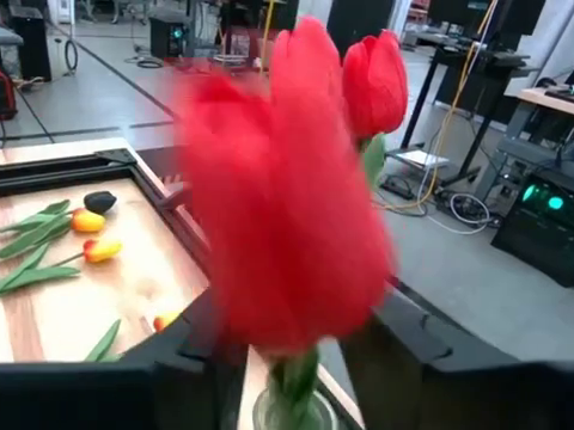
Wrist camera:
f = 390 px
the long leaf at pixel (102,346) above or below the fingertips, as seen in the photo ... Below.
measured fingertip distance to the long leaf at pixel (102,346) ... 0.340 m.
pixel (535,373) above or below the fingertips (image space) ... Below.
